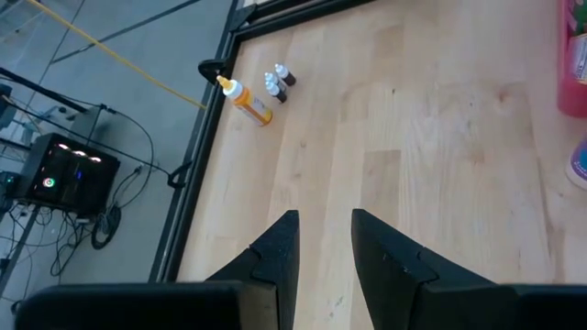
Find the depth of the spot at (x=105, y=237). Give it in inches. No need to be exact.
It's about 80 in away.
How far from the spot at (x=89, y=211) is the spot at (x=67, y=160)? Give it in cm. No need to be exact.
Estimated: 39 cm.
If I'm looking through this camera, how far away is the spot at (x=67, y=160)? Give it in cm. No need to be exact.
It's 206 cm away.
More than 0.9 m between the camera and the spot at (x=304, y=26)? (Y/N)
N
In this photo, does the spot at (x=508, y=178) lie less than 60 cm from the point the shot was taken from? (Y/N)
Y
